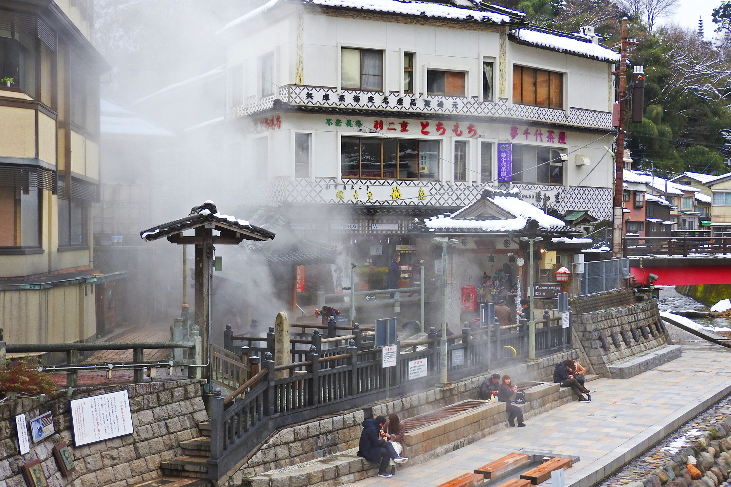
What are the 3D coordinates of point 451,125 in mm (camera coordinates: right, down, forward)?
(3293, -4520, 28984)

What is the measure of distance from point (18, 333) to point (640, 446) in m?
12.2

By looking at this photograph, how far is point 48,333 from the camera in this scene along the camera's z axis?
14.5m

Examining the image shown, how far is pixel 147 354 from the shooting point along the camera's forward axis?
15992 mm

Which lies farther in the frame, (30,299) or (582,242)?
(582,242)

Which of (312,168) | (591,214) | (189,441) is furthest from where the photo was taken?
(591,214)

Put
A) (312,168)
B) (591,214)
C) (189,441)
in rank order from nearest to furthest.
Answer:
(189,441), (312,168), (591,214)

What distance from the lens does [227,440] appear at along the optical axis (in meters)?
11.0

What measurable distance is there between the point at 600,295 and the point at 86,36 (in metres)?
18.3

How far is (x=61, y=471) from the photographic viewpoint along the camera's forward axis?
980 centimetres

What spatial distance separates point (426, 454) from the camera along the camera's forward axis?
1355 centimetres

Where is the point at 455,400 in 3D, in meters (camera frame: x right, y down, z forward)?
(1.95, 3.39, 16.34)

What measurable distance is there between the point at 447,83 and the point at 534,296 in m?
11.0

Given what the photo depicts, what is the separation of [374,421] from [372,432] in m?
0.18

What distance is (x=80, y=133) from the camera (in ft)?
58.4

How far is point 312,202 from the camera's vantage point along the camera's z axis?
2681 centimetres

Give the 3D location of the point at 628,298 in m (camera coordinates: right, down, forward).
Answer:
(10.14, 2.10, 29.11)

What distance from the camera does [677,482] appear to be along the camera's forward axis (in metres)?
15.1

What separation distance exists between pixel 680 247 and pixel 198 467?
30.3 metres

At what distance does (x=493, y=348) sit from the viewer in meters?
18.4

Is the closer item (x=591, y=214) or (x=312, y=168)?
(x=312, y=168)

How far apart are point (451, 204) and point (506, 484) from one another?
698 inches

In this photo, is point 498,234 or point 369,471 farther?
point 498,234
